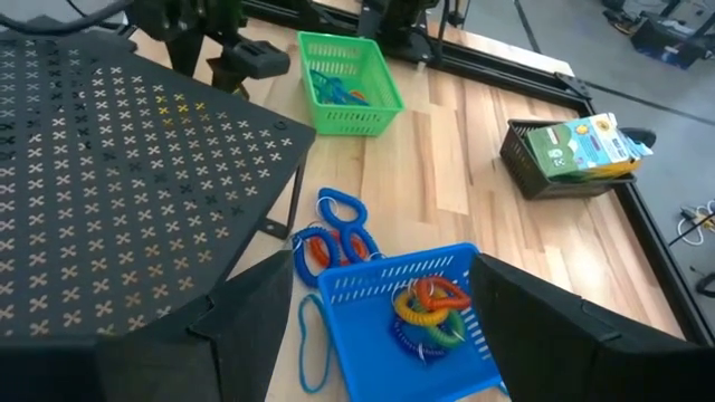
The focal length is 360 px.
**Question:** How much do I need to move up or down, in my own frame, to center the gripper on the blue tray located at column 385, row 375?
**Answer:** 184 mm down

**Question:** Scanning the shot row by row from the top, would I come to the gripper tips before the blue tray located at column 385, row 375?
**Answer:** yes

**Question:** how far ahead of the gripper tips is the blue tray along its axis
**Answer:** 134 mm

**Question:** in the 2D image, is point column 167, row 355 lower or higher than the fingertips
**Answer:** lower

